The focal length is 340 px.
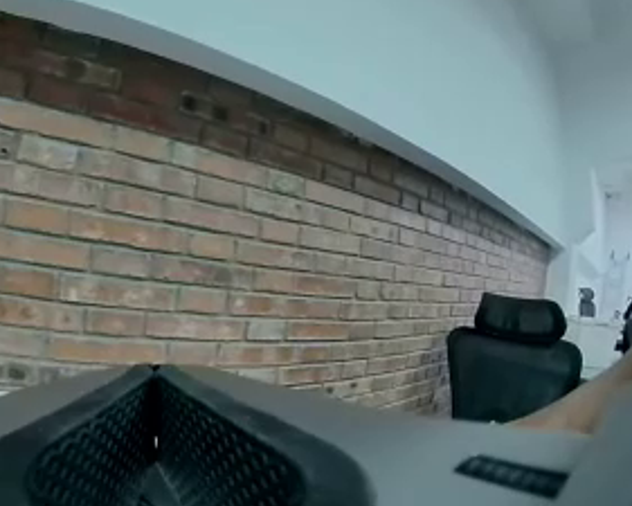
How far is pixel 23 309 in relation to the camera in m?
0.429

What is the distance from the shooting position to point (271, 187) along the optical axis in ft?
2.563

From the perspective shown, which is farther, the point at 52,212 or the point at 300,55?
the point at 300,55

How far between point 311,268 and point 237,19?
60.1 centimetres

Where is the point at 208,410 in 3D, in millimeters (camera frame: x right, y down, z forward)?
(-25, 41, 83)

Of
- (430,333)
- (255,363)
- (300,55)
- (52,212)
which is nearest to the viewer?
(52,212)

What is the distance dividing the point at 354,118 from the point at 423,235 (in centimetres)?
61.4

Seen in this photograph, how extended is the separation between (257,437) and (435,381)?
1.587 meters

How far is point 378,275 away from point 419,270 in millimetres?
244

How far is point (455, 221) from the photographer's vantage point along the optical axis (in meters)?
1.468

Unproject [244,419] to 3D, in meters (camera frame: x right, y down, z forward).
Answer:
(-0.015, 0.040, 0.079)

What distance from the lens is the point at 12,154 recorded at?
38.3 cm

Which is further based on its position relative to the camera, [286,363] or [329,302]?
[329,302]

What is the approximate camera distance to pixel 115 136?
1.681 feet

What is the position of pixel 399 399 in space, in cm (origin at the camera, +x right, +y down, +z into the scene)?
(32.1, 52.2, 130.2)

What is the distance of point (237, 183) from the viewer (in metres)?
0.714

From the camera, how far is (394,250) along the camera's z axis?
1157 millimetres

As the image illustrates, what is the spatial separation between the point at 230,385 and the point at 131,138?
58.8 centimetres

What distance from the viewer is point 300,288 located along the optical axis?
87.6 cm

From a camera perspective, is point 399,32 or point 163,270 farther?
point 399,32

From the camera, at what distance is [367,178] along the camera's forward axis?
103.2cm

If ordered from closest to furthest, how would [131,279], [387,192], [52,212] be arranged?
1. [52,212]
2. [131,279]
3. [387,192]

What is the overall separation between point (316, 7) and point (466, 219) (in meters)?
1.142
